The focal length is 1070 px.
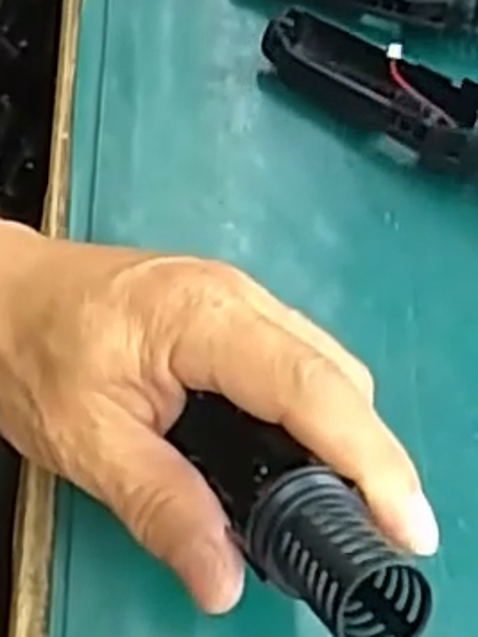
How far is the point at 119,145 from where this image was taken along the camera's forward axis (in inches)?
15.66

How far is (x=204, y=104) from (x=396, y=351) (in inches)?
4.63

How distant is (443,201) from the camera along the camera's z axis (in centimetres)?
40.3

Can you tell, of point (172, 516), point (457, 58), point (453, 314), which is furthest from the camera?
point (457, 58)

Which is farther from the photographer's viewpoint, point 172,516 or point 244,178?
point 244,178

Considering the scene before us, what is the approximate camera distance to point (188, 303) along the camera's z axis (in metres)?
0.29

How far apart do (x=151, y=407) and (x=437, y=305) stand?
0.13 m

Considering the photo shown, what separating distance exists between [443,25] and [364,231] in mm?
92

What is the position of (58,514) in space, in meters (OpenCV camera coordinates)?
(-0.058, 0.062, 0.350)

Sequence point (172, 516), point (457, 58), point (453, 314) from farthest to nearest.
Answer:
point (457, 58) > point (453, 314) > point (172, 516)

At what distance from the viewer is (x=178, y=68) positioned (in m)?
0.41

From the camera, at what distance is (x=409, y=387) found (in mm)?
372

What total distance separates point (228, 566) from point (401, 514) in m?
0.04

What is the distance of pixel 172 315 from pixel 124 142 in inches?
5.23

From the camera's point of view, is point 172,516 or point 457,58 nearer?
point 172,516

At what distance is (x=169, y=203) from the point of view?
0.39 m

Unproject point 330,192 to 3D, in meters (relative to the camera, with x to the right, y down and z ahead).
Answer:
(0.034, -0.047, 0.400)

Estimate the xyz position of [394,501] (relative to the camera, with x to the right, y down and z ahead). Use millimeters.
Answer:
(37, 44, 272)

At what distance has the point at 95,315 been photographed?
28.9 centimetres

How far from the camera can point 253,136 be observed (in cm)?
40.4

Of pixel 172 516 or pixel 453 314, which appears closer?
pixel 172 516

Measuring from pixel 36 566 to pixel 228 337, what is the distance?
0.375 feet

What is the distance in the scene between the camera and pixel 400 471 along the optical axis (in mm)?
276
